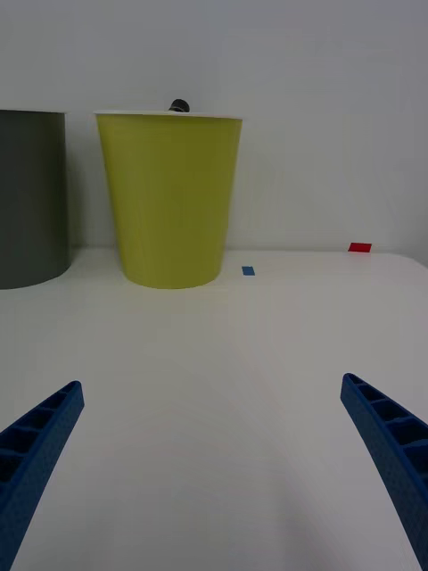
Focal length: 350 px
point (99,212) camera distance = 632 millimetres.
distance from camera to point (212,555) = 195 millimetres.
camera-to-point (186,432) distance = 274 millimetres.
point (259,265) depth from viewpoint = 609 millimetres.
